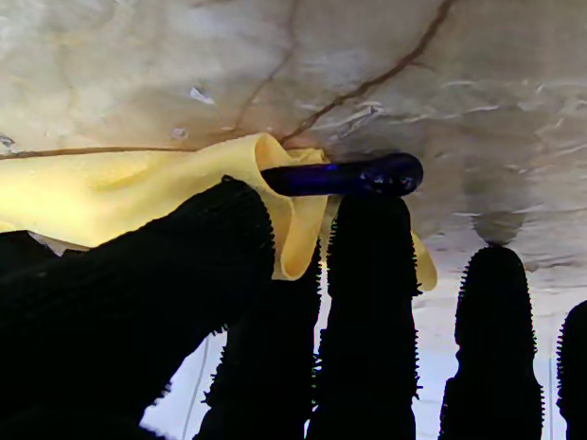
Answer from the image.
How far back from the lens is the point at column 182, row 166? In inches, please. Roughly 4.1 in
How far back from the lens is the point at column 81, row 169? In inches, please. Roughly 4.7 in
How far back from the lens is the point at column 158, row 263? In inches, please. Roughly 2.9 in
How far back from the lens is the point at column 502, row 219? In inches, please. Roughly 4.8 in
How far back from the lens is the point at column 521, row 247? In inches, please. Roughly 5.5 in
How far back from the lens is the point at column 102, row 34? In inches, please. Roughly 3.2 in
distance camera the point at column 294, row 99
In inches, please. Roughly 3.5 in
